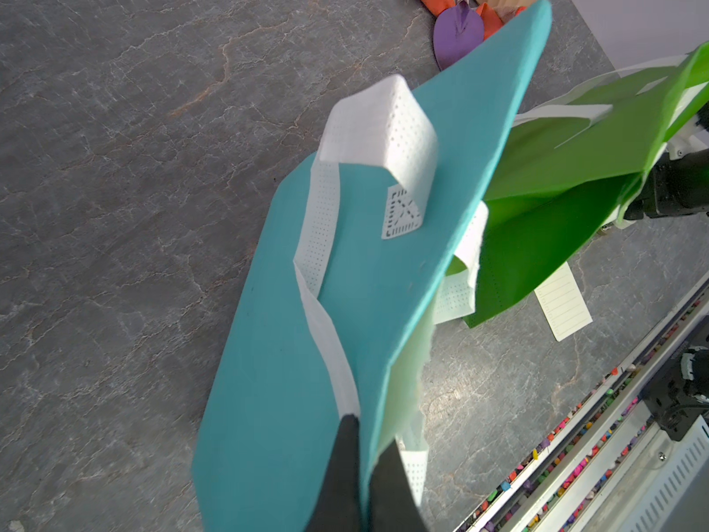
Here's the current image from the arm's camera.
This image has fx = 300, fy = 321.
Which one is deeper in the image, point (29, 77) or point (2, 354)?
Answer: Point (29, 77)
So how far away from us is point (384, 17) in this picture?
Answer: About 16.6 in
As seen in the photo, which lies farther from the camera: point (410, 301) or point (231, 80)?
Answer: Point (231, 80)
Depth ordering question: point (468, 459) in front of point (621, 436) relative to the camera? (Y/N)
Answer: Y
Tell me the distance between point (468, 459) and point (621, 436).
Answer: About 8.8 in
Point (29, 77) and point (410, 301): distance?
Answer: About 17.7 in
